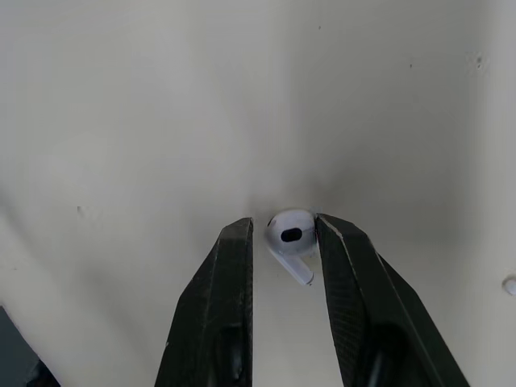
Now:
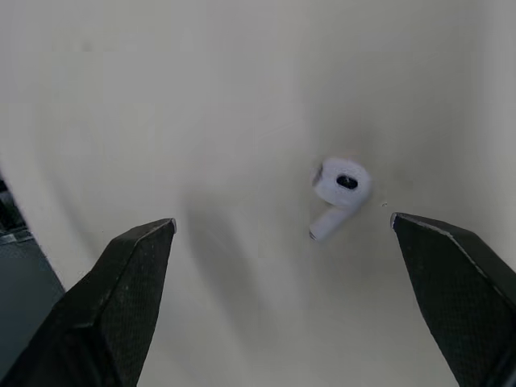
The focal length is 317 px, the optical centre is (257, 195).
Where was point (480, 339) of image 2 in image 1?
on the gripper
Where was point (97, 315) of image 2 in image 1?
on the gripper
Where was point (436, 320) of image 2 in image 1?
on the gripper
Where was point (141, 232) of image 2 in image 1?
on the gripper
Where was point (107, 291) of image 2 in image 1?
on the gripper
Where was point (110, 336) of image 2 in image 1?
on the gripper
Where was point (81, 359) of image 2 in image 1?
on the gripper
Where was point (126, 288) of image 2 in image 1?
on the gripper
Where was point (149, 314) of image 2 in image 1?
on the gripper
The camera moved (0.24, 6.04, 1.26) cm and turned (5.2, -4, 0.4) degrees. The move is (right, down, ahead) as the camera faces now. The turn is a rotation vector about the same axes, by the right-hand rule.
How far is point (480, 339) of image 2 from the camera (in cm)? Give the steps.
Same point in image 1: it moves with the camera, so can't triangulate
Estimated depth ≈ 6.3 cm
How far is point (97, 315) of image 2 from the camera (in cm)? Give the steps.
Same point in image 1: it moves with the camera, so can't triangulate
Estimated depth ≈ 5.7 cm
